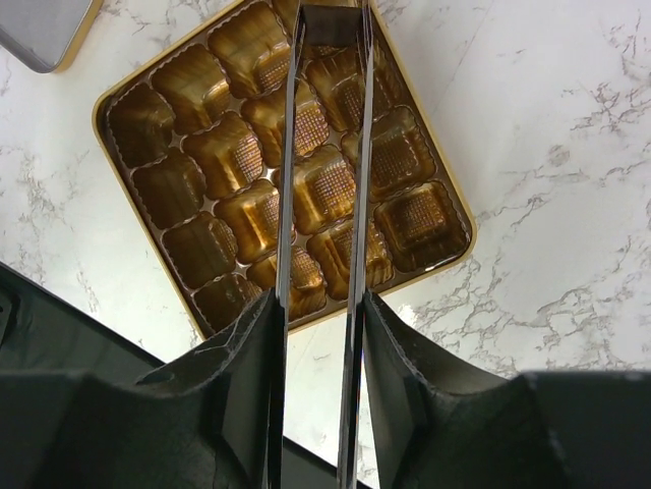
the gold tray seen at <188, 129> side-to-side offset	left by 8.3 centimeters
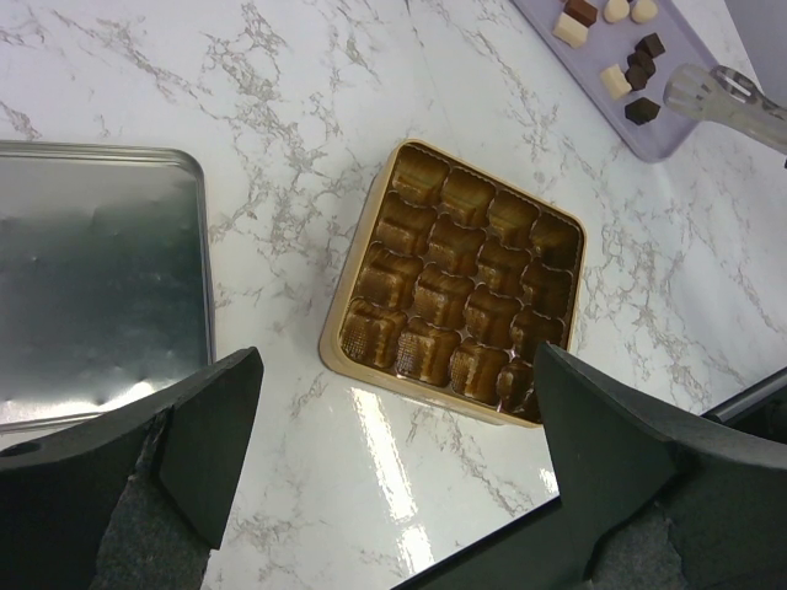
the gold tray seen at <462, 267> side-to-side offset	right by 5.2 centimeters
